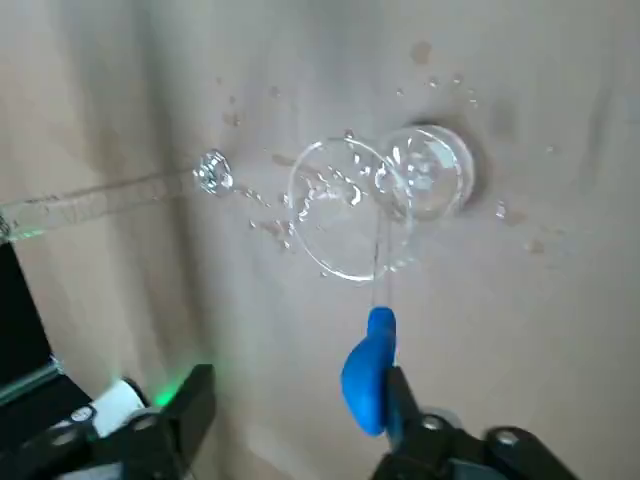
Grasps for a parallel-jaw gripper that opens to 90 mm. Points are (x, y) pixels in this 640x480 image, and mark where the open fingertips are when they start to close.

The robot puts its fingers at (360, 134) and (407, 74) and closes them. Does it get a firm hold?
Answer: No

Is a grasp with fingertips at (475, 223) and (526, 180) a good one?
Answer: No

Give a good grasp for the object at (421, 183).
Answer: [[394, 193], [448, 121]]

